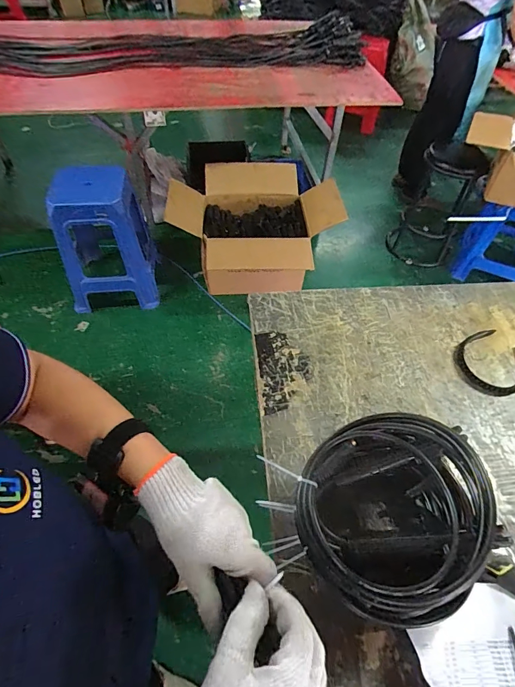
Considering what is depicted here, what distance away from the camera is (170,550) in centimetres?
33.8

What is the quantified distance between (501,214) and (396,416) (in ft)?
5.112

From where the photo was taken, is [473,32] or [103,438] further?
[473,32]

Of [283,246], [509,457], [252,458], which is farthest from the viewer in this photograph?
[283,246]

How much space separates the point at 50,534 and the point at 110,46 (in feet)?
6.768

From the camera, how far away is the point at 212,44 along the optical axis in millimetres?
1786

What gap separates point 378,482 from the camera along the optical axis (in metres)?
0.631

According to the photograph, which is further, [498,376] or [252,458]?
[252,458]

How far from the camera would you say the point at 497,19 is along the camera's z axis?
175.3 centimetres

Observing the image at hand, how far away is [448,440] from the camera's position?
0.537 m

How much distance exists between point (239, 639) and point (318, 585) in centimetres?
33.5

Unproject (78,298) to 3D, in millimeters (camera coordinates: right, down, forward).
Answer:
(-854, -215, 1842)

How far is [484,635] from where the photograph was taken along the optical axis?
21.18 inches

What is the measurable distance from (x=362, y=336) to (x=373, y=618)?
1.769 feet

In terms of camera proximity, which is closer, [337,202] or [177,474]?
[177,474]

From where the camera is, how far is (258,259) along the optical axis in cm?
165.1

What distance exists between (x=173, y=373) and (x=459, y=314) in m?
1.156

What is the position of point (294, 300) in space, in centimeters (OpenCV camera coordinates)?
(8.8, -10.2, 92.0)

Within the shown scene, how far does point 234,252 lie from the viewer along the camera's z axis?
5.491 ft

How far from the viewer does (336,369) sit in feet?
2.636

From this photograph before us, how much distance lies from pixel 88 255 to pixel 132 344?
650 millimetres

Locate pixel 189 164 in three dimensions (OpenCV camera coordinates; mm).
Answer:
(-399, -1047, 2250)

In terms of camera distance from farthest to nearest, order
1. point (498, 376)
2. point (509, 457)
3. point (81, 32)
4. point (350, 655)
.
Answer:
point (81, 32) > point (498, 376) > point (509, 457) > point (350, 655)
